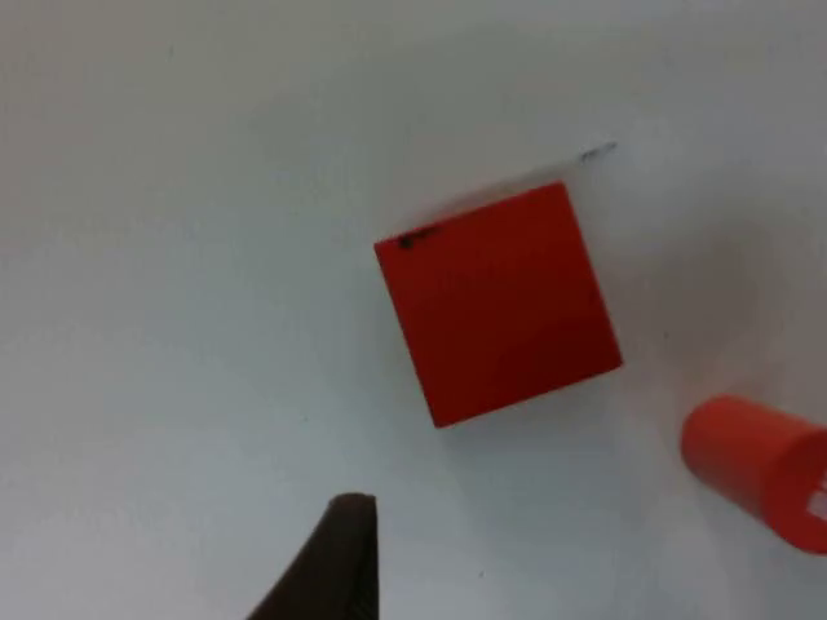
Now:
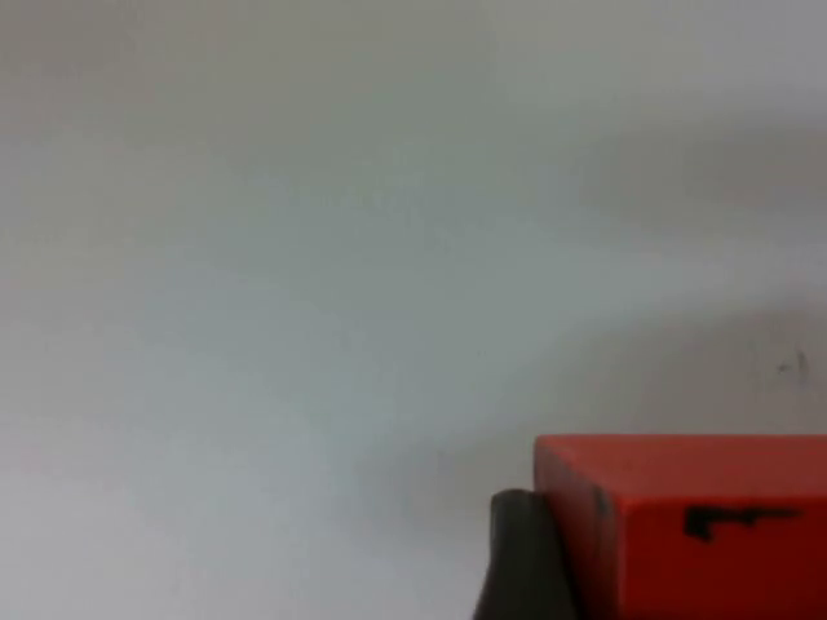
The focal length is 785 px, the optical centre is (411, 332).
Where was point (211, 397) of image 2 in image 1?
[121, 422]
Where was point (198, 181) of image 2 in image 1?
[58, 255]
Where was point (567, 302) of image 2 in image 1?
hidden
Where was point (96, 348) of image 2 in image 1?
[19, 408]
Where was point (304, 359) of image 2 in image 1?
[186, 372]
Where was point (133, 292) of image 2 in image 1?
[35, 357]
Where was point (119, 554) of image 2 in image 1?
[88, 563]
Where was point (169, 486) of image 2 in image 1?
[111, 500]
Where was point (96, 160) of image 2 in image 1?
out of view
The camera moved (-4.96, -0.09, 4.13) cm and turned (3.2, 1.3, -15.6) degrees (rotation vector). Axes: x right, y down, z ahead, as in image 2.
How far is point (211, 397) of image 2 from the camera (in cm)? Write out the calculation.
Same point in image 1: (121, 422)
Lens distortion: small
With the camera's turn undone = (121, 422) rotated by (-3.2, -1.3, 15.6) degrees = (79, 382)
Shift in x = 79 − 211 = -132 px
Pixels from centre = 79 − 411 = -332 px
Depth = (focal length × move right − pixels from centre × move ahead) ÷ shift = (785 × (-4.96) − (-332) × 4.13) ÷ (-132) = (-3893.6 − (-1371.16)) ÷ (-132) = -2522.44 ÷ (-132) = 19.1 cm
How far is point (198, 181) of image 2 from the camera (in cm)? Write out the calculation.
Same point in image 1: (58, 255)
Lens distortion: small
With the camera's turn undone = (58, 255) rotated by (-3.2, -1.3, 15.6) degrees = (67, 203)
Shift in x = 67 − 198 = -131 px
Pixels from centre = 67 − 411 = -344 px
Depth = (focal length × move right − pixels from centre × move ahead) ÷ shift = (785 × (-4.96) − (-344) × 4.13) ÷ (-131) = (-3893.6 − (-1420.72)) ÷ (-131) = -2472.88 ÷ (-131) = 18.9 cm
